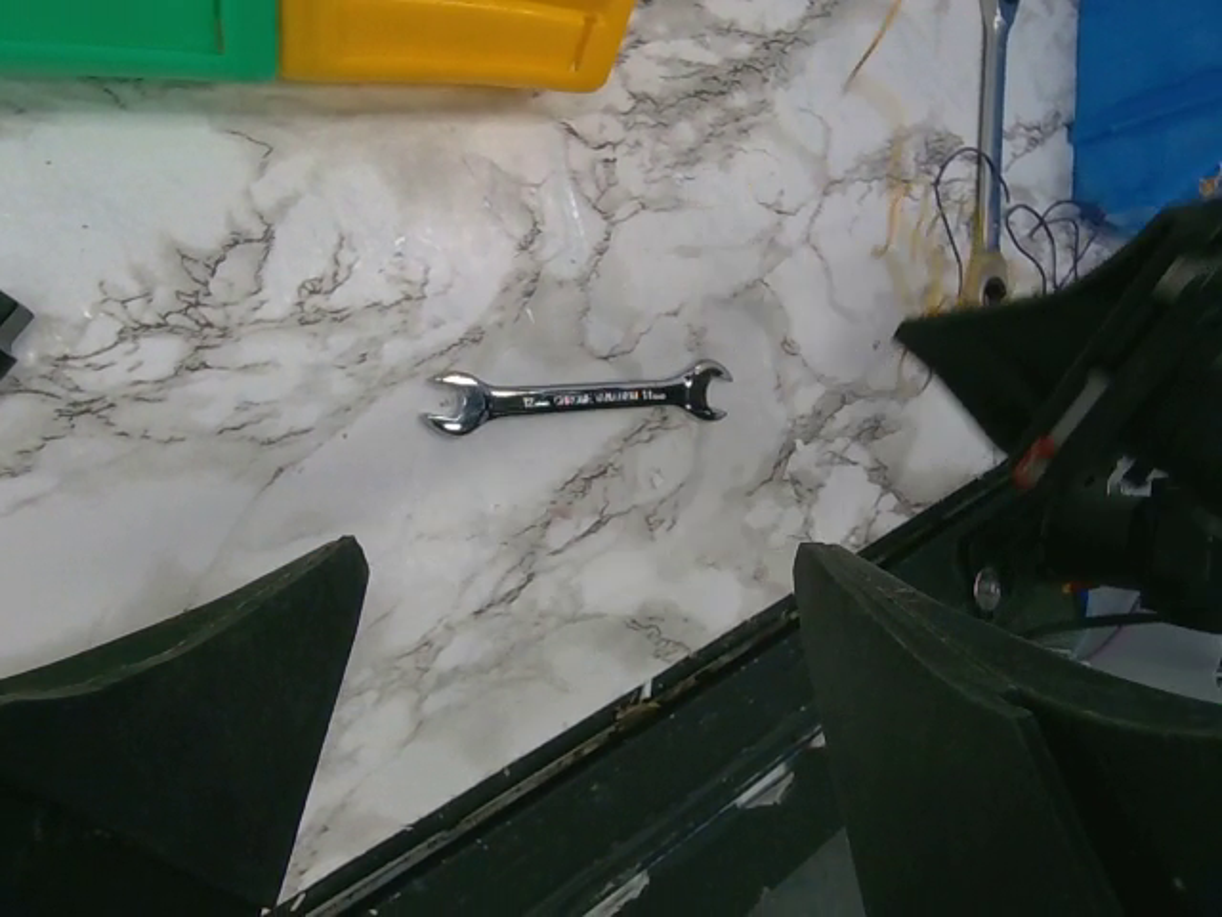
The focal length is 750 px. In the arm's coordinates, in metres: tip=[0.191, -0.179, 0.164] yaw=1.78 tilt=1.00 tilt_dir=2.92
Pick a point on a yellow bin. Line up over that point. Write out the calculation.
Yellow bin: at (485, 42)
Where the gripper would land: (376, 519)
Error right in the image ≈ 0.026 m
Error up in the image ≈ 0.165 m
Image right, in the arm's axes = (cos(yaw), sin(yaw)) = (cos(1.78), sin(1.78)) = (-0.208, 0.978)
Image up, in the arm's axes = (-sin(yaw), cos(yaw)) = (-0.978, -0.208)
Move = error right × image right + error up × image up = 0.026 × (-0.208, 0.978) + 0.165 × (-0.978, -0.208) = (-0.167, -0.009) m
Goal = tip + move = (0.191, -0.179) + (-0.167, -0.009) = (0.024, -0.188) m
Distance to move = √((-0.167)² + (-0.009)²) = 0.167 m
Lined up before moving (within 0.02 m)? 0.167 ≥ 0.02, so no
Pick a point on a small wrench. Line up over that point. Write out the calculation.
Small wrench: at (485, 402)
Where the gripper would land: (376, 519)
Error right in the image ≈ 0.041 m
Error up in the image ≈ 0.044 m
Image right, in the arm's axes = (cos(yaw), sin(yaw)) = (cos(1.78), sin(1.78)) = (-0.208, 0.978)
Image up, in the arm's axes = (-sin(yaw), cos(yaw)) = (-0.978, -0.208)
Move = error right × image right + error up × image up = 0.041 × (-0.208, 0.978) + 0.044 × (-0.978, -0.208) = (-0.052, 0.031) m
Goal = tip + move = (0.191, -0.179) + (-0.052, 0.031) = (0.139, -0.148) m
Distance to move = √((-0.052)² + 0.031²) = 0.061 m
Lined up before moving (within 0.02 m)? 0.061 ≥ 0.02, so no
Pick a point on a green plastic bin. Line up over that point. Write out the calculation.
Green plastic bin: at (180, 39)
Where the gripper would land: (376, 519)
Error right in the image ≈ -0.066 m
Error up in the image ≈ 0.139 m
Image right, in the arm's axes = (cos(yaw), sin(yaw)) = (cos(1.78), sin(1.78)) = (-0.208, 0.978)
Image up, in the arm's axes = (-sin(yaw), cos(yaw)) = (-0.978, -0.208)
Move = error right × image right + error up × image up = -0.066 × (-0.208, 0.978) + 0.139 × (-0.978, -0.208) = (-0.122, -0.093) m
Goal = tip + move = (0.191, -0.179) + (-0.122, -0.093) = (0.069, -0.272) m
Distance to move = √((-0.122)² + (-0.093)²) = 0.153 m
Lined up before moving (within 0.02 m)? 0.153 ≥ 0.02, so no
